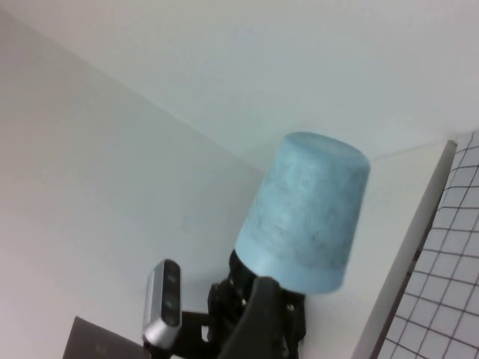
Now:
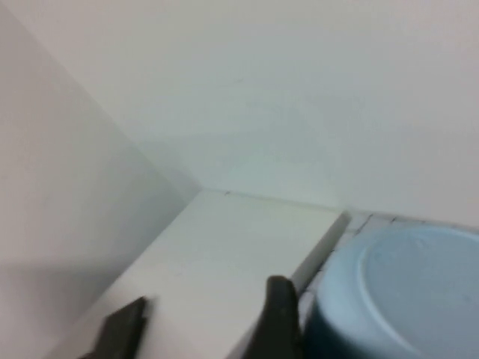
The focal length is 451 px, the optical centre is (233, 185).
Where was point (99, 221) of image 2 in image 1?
[229, 225]
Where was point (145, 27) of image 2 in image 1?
[235, 40]
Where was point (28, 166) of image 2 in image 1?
[164, 191]
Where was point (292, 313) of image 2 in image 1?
on the gripper
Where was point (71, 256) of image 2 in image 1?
[215, 258]
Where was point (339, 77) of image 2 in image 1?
[401, 16]
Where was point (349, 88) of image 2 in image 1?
[411, 22]
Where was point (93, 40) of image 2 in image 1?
[194, 68]
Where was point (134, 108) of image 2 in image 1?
[236, 116]
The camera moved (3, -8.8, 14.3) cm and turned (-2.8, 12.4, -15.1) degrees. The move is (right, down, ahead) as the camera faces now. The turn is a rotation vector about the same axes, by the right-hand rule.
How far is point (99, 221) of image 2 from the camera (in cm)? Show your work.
In image 1: (229, 225)
Lens distortion: small
Corrected for the turn = (229, 225) rotated by (2.8, -12.4, 15.1) degrees = (123, 188)
Shift in y = 188 − 221 = -33 px
Pixels from centre = 188 − 185 = 3 px
Depth = (focal length × move down − pixels from centre × move ahead) ÷ shift = (451 × (-8.8) − 3 × 14.3) ÷ (-33) = (-3968.8 − 42.9) ÷ (-33) = -4011.7 ÷ (-33) = 121.6 cm
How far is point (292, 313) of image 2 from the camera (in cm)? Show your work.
In image 1: it moves with the camera, so can't triangulate
Depth by eye ≈ 10.0 cm
